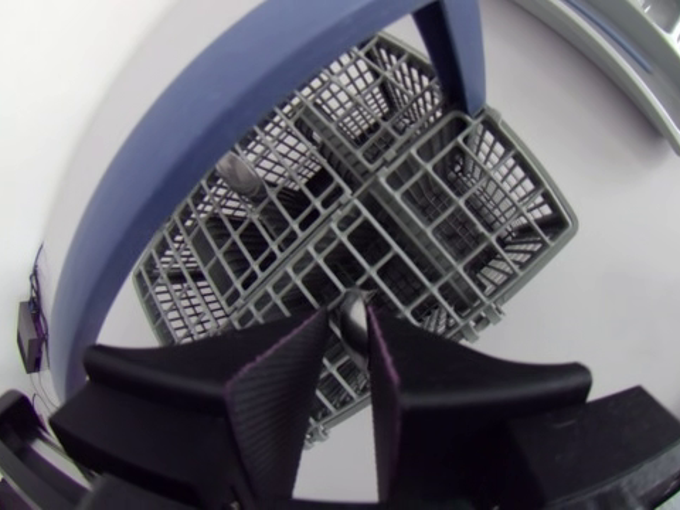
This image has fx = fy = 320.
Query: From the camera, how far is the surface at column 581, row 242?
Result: 19.5 cm
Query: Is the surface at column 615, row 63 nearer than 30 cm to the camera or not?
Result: Yes
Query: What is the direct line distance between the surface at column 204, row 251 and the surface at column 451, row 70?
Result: 15.2 cm
